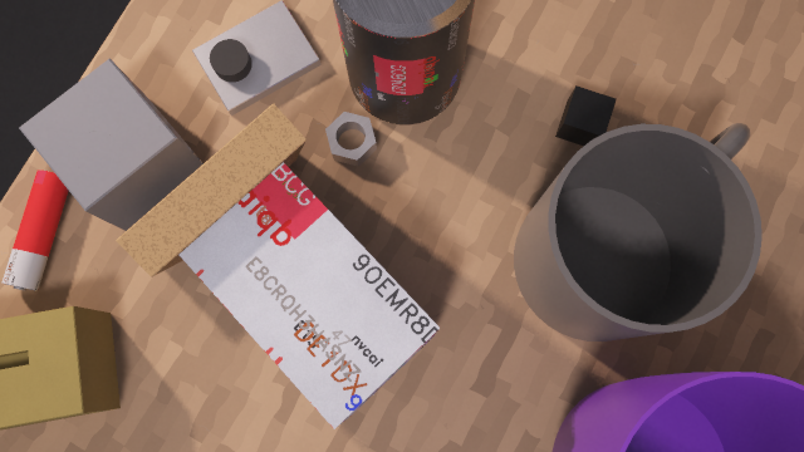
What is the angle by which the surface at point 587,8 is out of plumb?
90°.
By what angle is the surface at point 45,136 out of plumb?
90°.
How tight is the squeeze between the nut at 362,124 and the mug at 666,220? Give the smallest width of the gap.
9.3 centimetres.
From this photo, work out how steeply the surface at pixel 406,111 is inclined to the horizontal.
90°.
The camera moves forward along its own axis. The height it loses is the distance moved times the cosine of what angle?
11°.
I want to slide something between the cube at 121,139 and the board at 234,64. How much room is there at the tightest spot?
3.0 centimetres.
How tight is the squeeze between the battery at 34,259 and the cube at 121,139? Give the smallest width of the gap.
0.5 centimetres.
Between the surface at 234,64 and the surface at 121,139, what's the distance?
8.2 centimetres.
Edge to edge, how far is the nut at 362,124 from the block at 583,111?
10.3 centimetres.
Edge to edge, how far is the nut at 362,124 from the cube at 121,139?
7.2 centimetres.
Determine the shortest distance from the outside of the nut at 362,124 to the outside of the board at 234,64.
3.7 centimetres.
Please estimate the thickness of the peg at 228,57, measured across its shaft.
2.2 centimetres.
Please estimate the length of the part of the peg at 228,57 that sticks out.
1.0 centimetres.
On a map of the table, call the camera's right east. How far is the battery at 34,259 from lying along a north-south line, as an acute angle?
15°.
